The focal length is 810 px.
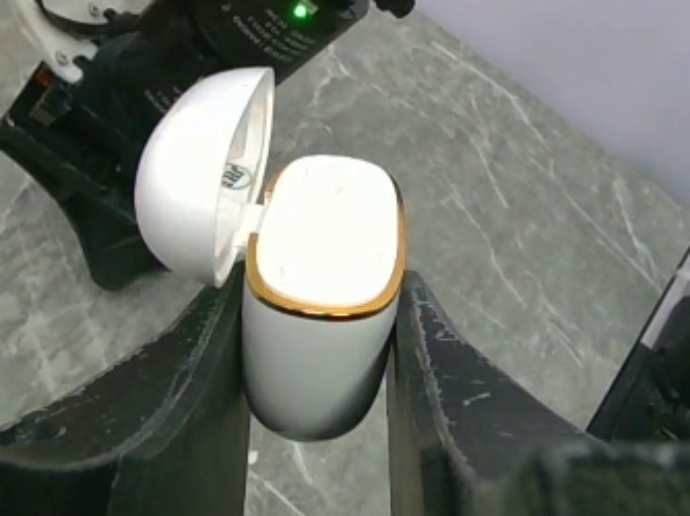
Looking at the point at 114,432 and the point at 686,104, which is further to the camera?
the point at 686,104

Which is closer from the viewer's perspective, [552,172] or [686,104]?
[552,172]

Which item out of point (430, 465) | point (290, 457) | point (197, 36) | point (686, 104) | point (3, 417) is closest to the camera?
point (430, 465)

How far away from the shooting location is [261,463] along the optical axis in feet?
1.376

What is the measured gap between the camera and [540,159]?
0.720 m

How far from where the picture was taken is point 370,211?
126 millimetres

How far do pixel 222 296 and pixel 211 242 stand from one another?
0.049 feet

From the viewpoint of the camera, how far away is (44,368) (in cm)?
40.7

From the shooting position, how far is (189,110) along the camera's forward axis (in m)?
0.121

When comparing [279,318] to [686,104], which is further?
[686,104]

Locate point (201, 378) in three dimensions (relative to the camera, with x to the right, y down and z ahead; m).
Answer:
(-0.016, 0.014, 0.094)

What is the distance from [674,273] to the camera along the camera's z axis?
680mm

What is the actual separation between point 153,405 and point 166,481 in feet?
0.044

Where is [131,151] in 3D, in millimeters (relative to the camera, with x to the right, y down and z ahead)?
(-91, -46, 345)

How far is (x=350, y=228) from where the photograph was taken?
12.3cm

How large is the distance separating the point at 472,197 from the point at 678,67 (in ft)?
0.898

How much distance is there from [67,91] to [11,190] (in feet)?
0.538

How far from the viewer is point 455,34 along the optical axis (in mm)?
864

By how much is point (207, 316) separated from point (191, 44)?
228mm

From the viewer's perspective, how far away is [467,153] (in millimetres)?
680

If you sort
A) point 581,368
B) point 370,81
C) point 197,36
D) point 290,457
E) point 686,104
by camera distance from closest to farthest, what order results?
point 197,36 < point 290,457 < point 581,368 < point 370,81 < point 686,104

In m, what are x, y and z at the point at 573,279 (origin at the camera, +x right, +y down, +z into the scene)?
(0.175, 0.016, 0.620)

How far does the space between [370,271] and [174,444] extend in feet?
0.152
